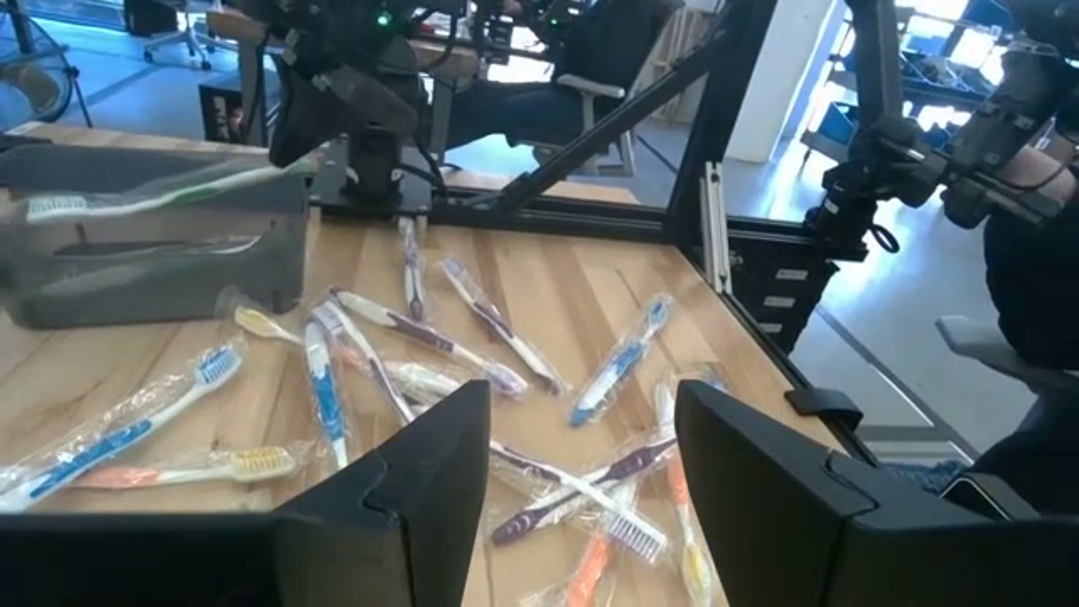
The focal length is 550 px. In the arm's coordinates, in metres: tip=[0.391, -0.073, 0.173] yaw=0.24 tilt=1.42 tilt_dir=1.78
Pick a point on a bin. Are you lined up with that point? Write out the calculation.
Bin: at (152, 253)
Where the gripper would land if lowered vertically: below the image
Error right in the image ≈ -0.260 m
Error up in the image ≈ 0.253 m
Image right, in the arm's axes = (cos(yaw), sin(yaw)) = (cos(0.24), sin(0.24)) = (0.971, 0.238)
Image up, in the arm's axes = (-sin(yaw), cos(yaw)) = (-0.238, 0.971)
Move = error right · image right + error up · image up = -0.260 · (0.971, 0.238) + 0.253 · (-0.238, 0.971) = (-0.313, 0.184) m
Goal = tip + move = (0.391, -0.073) + (-0.313, 0.184) = (0.078, 0.111) m
Distance to move = √((-0.313)² + 0.184²) = 0.363 m
Lined up (within 0.02 m)? 0.363 ≥ 0.02, so no
